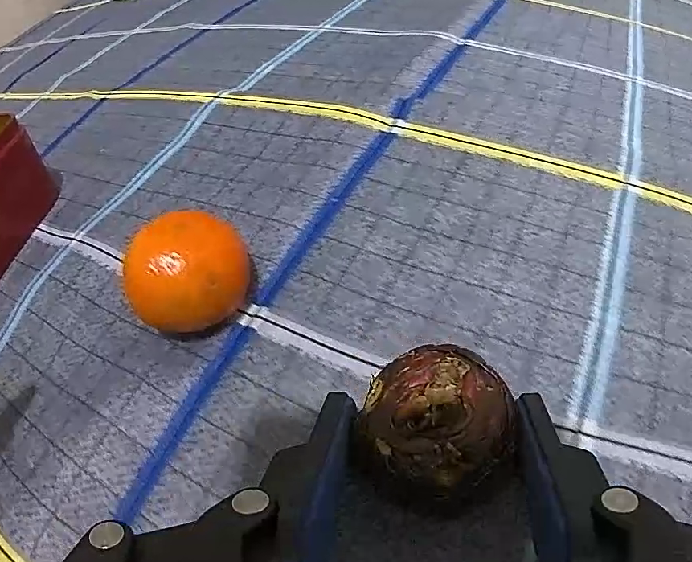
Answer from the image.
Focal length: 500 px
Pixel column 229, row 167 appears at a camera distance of 21.1 cm.
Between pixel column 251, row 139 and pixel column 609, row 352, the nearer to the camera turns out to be pixel column 609, row 352.
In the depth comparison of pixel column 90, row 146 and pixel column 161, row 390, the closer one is pixel column 161, row 390.
